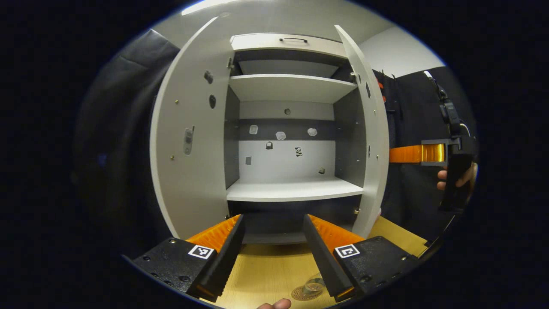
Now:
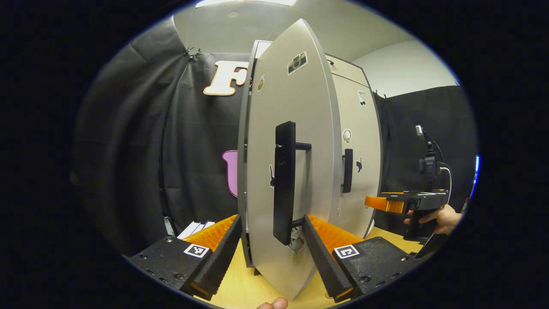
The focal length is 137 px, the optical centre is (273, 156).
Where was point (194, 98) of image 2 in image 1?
hidden
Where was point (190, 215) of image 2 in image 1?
hidden
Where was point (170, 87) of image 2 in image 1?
hidden
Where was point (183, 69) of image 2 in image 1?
hidden
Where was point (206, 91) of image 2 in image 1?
hidden
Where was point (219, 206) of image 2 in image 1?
hidden
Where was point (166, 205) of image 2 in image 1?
hidden
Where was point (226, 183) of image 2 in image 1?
hidden
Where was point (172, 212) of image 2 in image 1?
hidden
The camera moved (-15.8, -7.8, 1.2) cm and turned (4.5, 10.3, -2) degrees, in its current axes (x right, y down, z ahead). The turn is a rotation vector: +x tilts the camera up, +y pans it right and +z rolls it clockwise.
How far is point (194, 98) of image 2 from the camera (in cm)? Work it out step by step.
Same point in image 1: hidden, so can't triangulate
Estimated depth ≈ 59.0 cm
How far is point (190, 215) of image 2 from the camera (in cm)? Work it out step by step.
Same point in image 1: hidden, so can't triangulate
Estimated depth ≈ 55.4 cm
